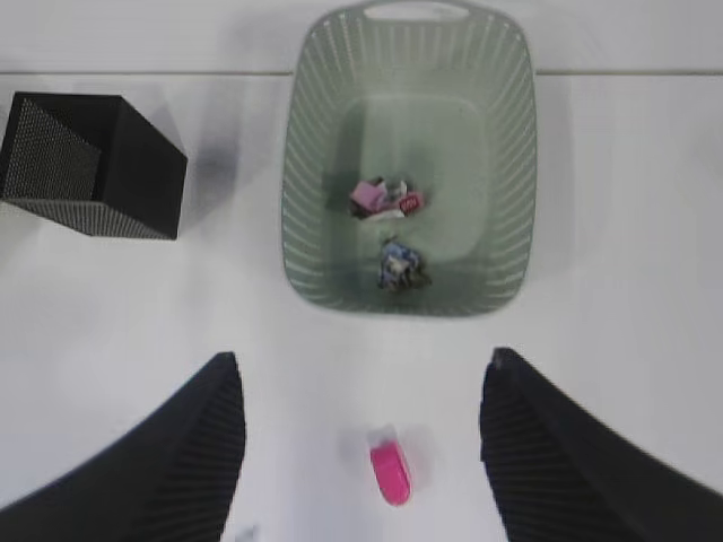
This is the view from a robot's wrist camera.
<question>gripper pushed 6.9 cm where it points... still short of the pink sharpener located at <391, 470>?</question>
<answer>yes</answer>
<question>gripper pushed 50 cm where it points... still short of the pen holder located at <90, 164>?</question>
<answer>no</answer>
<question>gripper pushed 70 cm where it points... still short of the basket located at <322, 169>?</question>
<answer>no</answer>
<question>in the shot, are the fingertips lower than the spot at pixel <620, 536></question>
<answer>no</answer>
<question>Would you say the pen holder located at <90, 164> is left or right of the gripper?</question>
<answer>left</answer>
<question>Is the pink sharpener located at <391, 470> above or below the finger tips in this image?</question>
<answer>below</answer>
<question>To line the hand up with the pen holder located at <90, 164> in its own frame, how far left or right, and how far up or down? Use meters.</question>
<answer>0.202 m to the left, 0.046 m down</answer>
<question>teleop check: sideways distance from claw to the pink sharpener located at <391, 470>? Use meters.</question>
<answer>0.024 m to the right</answer>
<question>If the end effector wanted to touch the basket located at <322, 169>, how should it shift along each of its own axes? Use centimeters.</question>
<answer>2.2 cm to the left, 4.9 cm down, 31.8 cm forward</answer>
